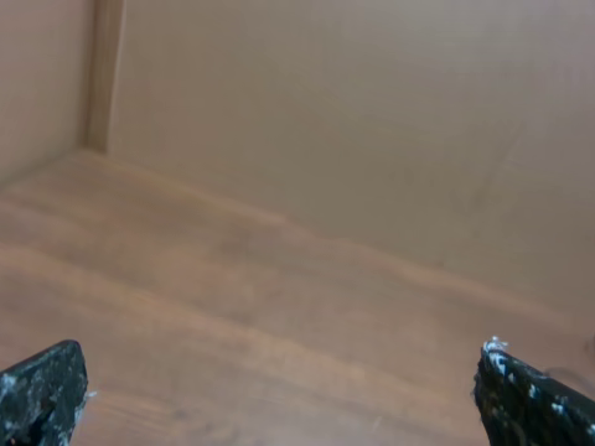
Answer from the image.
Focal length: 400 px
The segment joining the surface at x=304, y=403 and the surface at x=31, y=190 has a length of 613 millimeters.
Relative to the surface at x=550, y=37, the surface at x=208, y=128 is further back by 151 millimeters.
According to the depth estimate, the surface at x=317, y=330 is 641 millimeters from the camera.
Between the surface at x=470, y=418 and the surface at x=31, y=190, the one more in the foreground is the surface at x=470, y=418.
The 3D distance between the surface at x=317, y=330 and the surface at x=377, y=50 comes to 519 millimeters.
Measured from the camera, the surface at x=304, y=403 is 517 millimeters away.
